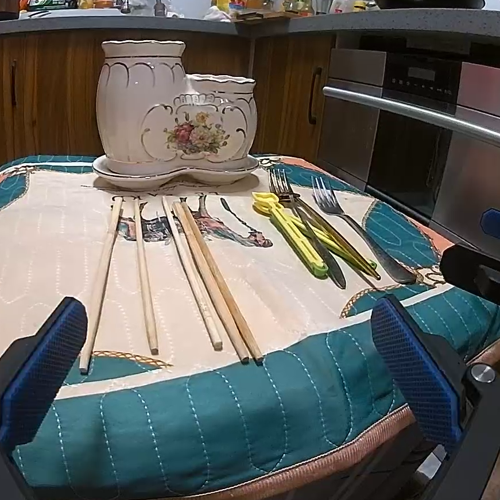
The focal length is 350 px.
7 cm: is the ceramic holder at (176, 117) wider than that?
yes

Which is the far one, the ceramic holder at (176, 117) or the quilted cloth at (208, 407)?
That would be the ceramic holder.

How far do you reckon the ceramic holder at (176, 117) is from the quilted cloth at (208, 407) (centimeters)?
Approximately 27.1 cm.

